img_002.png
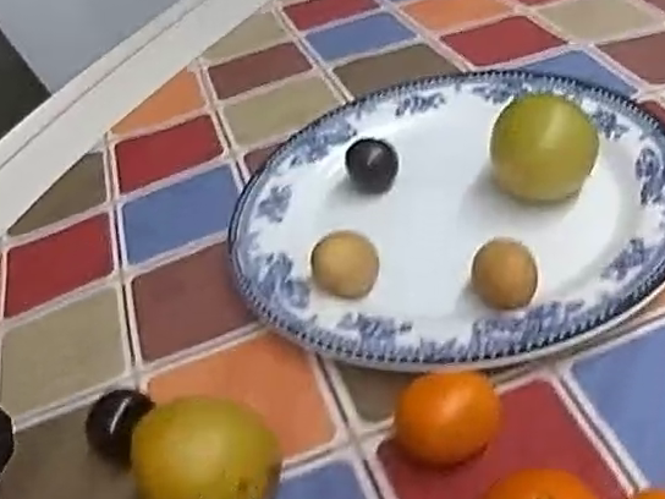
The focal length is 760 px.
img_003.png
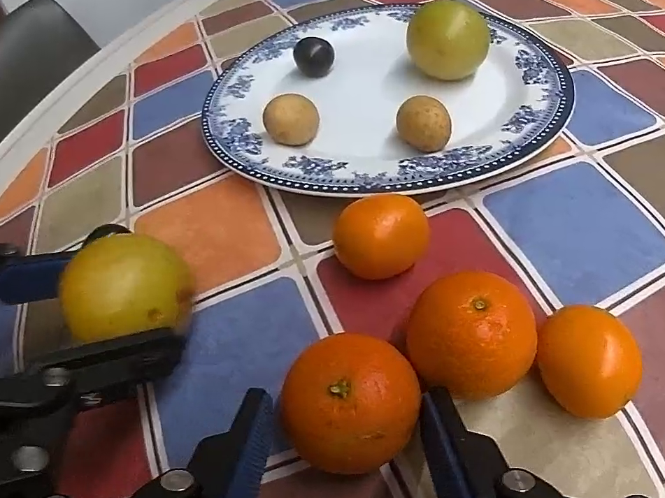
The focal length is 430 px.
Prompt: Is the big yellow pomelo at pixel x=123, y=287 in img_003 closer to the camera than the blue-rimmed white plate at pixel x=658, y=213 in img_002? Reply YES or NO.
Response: YES.

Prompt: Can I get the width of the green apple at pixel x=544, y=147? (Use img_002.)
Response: Approximately 4.7cm.

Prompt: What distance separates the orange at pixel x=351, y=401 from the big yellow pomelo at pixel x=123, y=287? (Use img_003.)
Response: Approximately 8.0cm.

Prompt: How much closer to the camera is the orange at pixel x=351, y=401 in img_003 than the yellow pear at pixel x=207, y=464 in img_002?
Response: 11.3cm.

